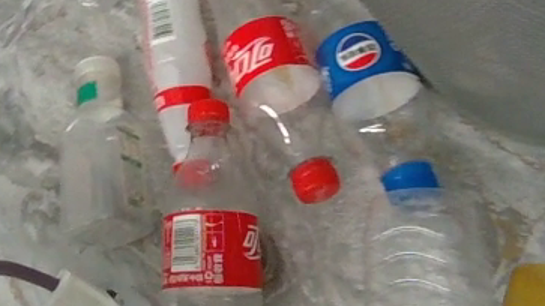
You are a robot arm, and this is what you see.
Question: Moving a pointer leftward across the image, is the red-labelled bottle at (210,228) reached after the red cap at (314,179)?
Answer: yes

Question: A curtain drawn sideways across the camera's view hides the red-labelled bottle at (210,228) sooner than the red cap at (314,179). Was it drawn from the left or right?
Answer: left

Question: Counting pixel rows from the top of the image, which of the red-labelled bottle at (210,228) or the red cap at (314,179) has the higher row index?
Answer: the red-labelled bottle

